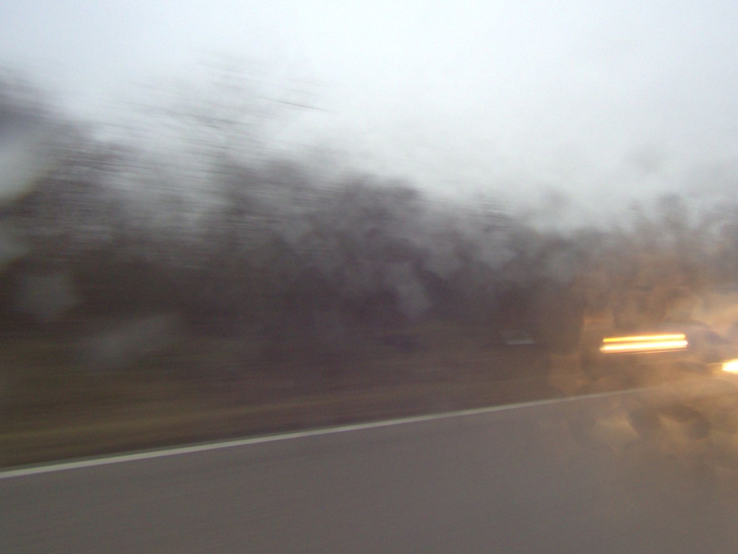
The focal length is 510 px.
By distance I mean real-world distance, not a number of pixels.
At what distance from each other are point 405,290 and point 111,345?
18.6ft

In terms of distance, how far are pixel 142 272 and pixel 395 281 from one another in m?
4.84

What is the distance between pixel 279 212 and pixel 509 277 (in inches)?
230

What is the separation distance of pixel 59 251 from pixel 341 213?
17.1ft

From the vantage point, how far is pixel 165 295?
908cm

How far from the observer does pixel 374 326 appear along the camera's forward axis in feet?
33.4

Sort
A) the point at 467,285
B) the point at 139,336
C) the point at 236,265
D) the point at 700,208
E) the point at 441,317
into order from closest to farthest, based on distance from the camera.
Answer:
the point at 139,336, the point at 236,265, the point at 441,317, the point at 467,285, the point at 700,208

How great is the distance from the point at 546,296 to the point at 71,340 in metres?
10.2

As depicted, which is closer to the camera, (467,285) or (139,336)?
(139,336)

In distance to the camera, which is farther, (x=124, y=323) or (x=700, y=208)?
(x=700, y=208)

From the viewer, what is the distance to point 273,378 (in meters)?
8.25

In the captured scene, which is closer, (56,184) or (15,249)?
(15,249)

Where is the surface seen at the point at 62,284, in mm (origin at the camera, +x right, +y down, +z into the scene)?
(-4986, 129, 8696)

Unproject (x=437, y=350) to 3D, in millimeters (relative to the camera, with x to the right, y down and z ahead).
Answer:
(1367, 1385, 9885)

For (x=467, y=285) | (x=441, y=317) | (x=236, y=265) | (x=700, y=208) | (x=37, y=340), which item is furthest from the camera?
(x=700, y=208)

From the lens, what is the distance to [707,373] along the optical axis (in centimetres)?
601

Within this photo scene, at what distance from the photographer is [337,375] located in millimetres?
8530

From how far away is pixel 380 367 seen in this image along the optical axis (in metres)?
8.99

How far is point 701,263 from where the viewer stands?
676 inches

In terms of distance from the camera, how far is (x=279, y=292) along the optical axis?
9840 millimetres

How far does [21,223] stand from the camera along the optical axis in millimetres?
9420

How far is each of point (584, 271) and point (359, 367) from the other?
820 centimetres

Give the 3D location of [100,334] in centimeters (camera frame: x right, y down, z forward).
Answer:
(-411, 85, 812)
